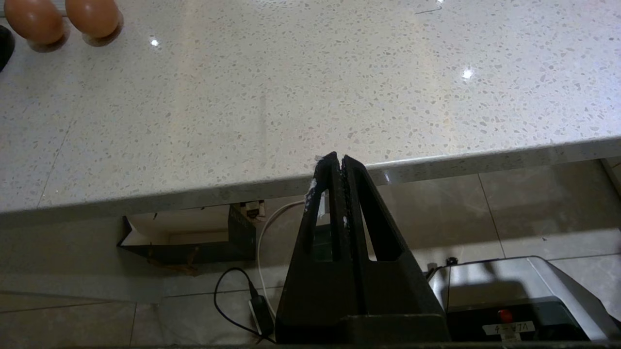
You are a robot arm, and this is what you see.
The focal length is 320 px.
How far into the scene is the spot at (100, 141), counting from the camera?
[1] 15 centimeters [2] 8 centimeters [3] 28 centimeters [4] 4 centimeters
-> [3] 28 centimeters
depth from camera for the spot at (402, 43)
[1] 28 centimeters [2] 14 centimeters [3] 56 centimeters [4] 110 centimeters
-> [1] 28 centimeters
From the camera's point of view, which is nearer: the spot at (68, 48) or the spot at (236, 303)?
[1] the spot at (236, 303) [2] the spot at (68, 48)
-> [2] the spot at (68, 48)
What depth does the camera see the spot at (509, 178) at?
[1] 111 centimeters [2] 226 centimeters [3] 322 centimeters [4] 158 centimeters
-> [1] 111 centimeters
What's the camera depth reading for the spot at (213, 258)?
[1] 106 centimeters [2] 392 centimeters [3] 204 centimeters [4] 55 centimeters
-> [1] 106 centimeters
